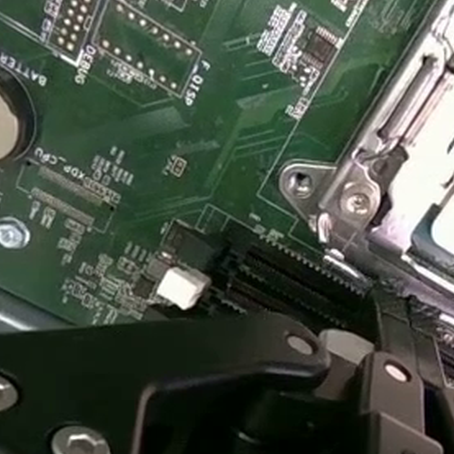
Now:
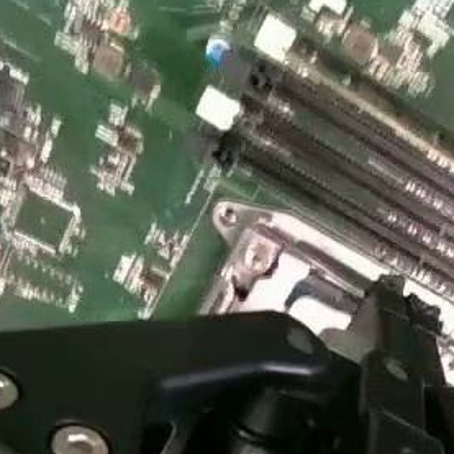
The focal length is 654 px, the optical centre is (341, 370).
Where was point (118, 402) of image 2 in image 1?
on the gripper
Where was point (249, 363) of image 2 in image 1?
on the gripper
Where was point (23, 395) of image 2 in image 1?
on the gripper
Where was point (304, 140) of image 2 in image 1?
out of view
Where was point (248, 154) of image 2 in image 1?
out of view
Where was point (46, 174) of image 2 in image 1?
out of view
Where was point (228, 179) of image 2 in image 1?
out of view
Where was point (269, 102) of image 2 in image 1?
out of view
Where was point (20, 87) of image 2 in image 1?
out of view
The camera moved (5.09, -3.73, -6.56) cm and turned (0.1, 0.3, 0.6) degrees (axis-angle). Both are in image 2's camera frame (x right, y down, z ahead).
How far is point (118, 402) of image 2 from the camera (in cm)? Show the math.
In image 1: it moves with the camera, so can't triangulate
Depth ≈ 8.1 cm
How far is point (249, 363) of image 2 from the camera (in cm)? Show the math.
In image 1: it moves with the camera, so can't triangulate
Depth ≈ 10.1 cm
